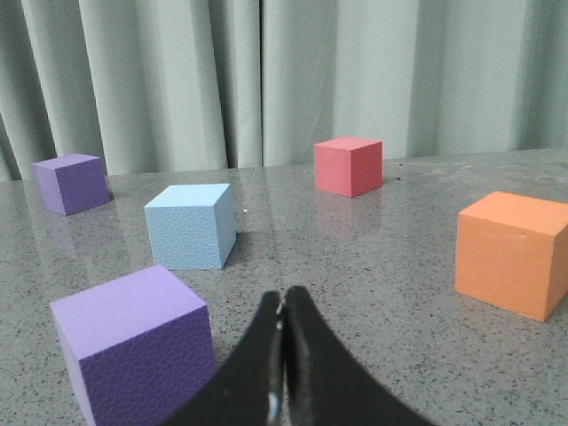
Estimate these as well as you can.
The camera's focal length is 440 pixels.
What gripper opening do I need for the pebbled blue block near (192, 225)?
8.2 centimeters wide.
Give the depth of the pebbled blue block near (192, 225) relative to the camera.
About 36.9 centimeters.
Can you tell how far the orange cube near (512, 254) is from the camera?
The orange cube near (512, 254) sits about 28.2 centimeters away.
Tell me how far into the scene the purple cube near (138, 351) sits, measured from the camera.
Roughly 19.8 centimeters.
